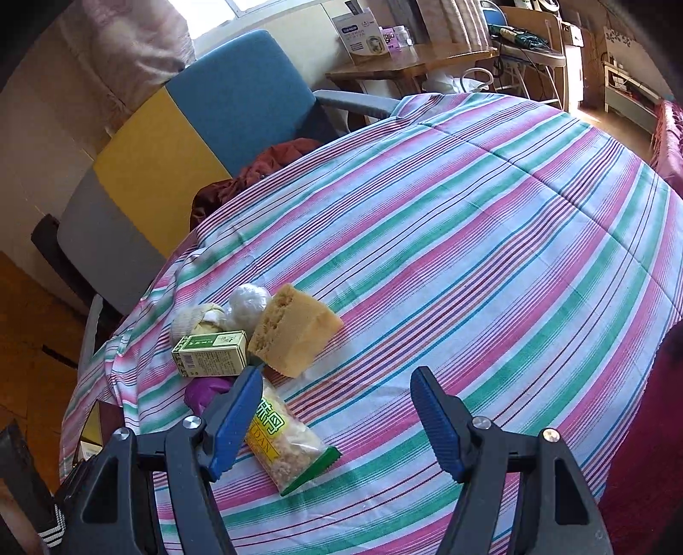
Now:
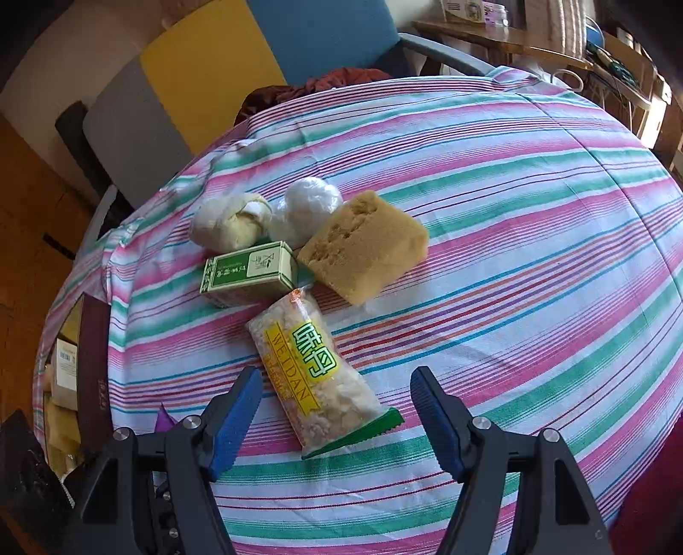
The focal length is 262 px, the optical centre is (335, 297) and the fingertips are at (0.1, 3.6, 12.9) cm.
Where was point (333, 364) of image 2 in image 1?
[282, 423]
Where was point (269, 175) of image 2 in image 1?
[221, 279]
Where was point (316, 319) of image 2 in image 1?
[268, 393]
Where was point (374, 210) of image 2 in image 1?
[290, 300]
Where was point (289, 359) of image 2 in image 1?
[254, 425]
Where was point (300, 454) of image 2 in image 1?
[279, 492]
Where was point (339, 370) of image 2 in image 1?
[288, 426]
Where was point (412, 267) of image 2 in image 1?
[333, 335]
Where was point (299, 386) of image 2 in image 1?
[264, 443]
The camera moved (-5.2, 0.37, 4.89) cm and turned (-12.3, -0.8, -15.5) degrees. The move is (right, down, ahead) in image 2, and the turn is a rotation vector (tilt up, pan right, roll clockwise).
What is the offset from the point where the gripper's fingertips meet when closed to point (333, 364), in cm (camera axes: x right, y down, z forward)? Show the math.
Same point in image 1: (282, 423)
Lens distortion: too large to triangulate
Depth: about 13.5 cm
Right of the camera = (x - centre x) * depth / focal length = (333 - 335) * 13.5 / 262 = -0.1 cm
Down from the camera = (y - centre y) * depth / focal length = (364 - 297) * 13.5 / 262 = 3.5 cm
From the fingertips = (right, down, depth) - fingertips = (-0.1, 3.5, 13.5) - (0.1, 3.6, 12.9) = (-0.2, -0.1, 0.6) cm
If I closed now, would that point be between the fingertips? maybe
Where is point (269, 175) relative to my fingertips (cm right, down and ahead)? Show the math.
Same point in image 1: (221, 279)
Lens distortion: too large to triangulate
Depth: about 25.9 cm
Right of the camera: about -7.2 cm
Down from the camera: about -13.4 cm
From the fingertips = (right, down, depth) - fingertips = (-7.2, -13.4, 25.9) - (0.1, 3.6, 12.9) = (-7.3, -17.0, 13.0) cm
If I closed now, would that point be between the fingertips? no
